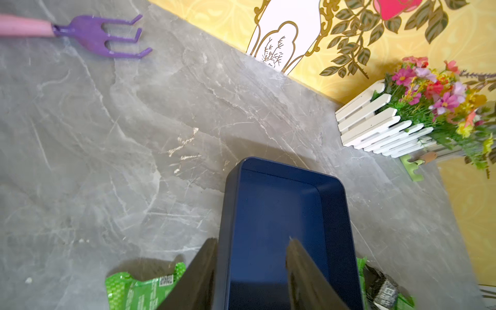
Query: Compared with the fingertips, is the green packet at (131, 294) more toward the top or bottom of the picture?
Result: Bottom.
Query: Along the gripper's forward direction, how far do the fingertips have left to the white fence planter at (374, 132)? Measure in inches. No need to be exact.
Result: About 11 inches.
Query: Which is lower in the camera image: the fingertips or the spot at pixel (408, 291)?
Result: The spot at pixel (408, 291).
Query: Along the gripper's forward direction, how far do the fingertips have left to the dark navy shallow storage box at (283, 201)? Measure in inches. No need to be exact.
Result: About 6 inches.
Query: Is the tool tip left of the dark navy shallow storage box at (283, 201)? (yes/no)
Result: Yes.
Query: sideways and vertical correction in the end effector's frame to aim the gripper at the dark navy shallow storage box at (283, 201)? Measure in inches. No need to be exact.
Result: 2 inches to the right / 5 inches down.
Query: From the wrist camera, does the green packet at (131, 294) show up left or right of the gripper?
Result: Left.
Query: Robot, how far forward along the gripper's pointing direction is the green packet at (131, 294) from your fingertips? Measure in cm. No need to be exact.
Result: About 3 centimetres.
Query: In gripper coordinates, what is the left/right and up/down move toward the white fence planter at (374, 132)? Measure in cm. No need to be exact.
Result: 27 centimetres to the right / 5 centimetres down.
